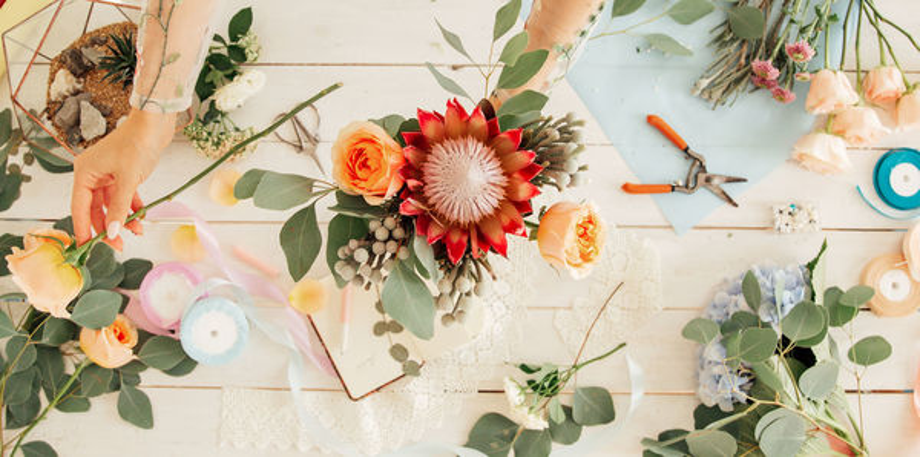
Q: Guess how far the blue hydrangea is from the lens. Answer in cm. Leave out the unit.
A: 113.9
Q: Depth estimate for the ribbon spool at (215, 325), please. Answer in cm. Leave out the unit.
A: 112.3
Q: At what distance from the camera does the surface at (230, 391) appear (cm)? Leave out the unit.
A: 115.7
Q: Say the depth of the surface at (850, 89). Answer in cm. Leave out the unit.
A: 113.0
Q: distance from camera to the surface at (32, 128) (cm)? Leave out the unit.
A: 111.8
